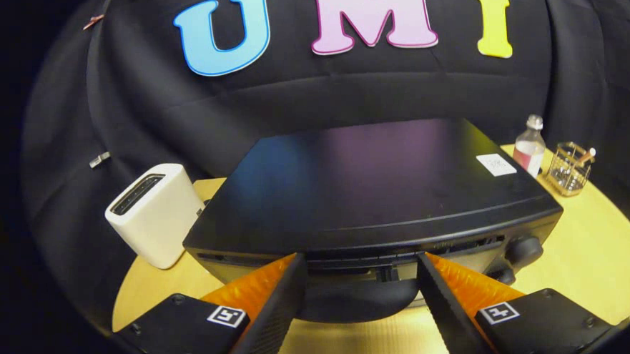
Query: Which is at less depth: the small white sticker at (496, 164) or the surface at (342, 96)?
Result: small white sticker at (496, 164)
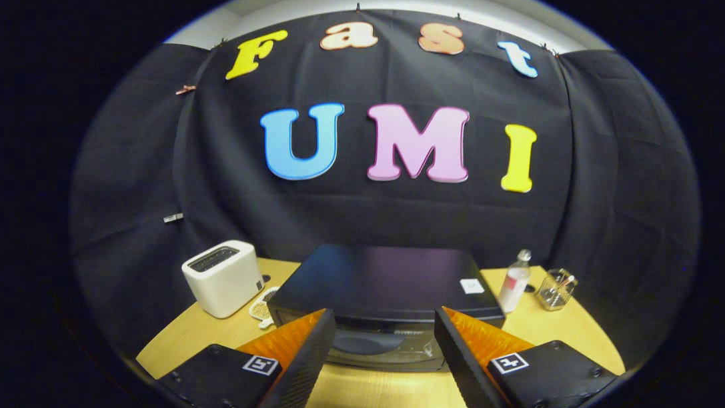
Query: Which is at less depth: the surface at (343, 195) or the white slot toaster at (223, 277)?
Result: white slot toaster at (223, 277)
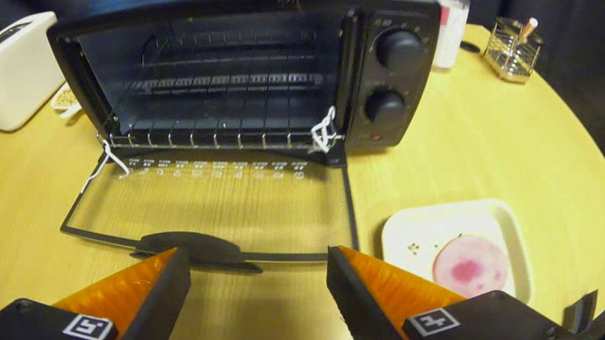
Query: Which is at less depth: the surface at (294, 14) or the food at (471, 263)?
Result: surface at (294, 14)
